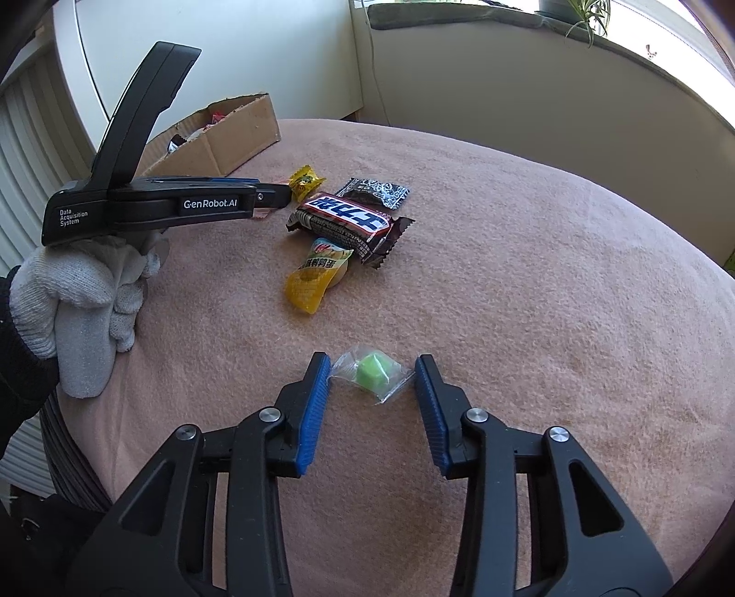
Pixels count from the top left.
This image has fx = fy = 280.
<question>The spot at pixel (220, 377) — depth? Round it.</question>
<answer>5 inches.</answer>
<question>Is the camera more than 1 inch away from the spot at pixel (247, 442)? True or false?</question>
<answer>True.</answer>
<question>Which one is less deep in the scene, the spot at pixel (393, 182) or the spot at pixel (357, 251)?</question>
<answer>The spot at pixel (357, 251).</answer>
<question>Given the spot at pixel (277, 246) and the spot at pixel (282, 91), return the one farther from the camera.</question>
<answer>The spot at pixel (282, 91).</answer>
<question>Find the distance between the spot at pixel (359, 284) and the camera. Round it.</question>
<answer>6 inches.</answer>
